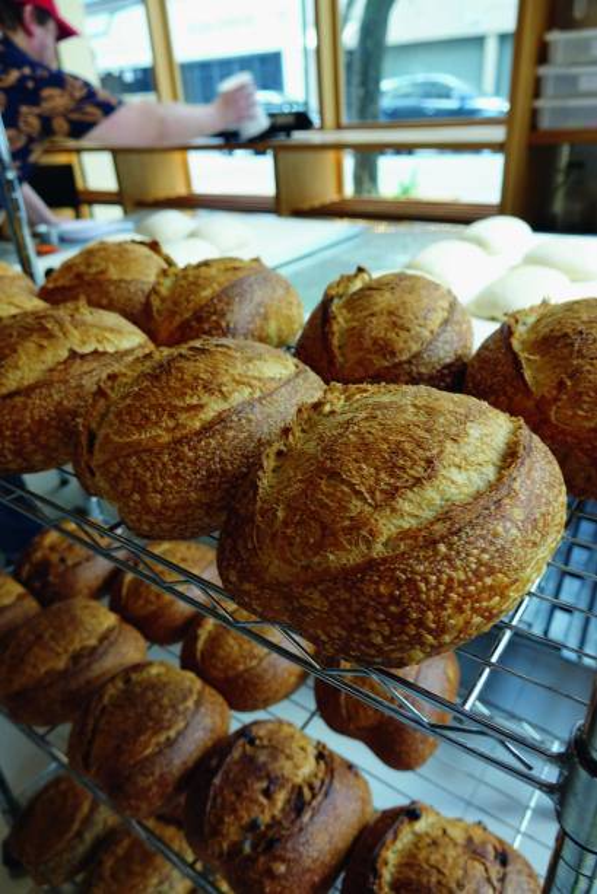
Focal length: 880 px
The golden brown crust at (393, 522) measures 20.1 cm across.
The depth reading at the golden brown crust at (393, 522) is 61.7 cm.
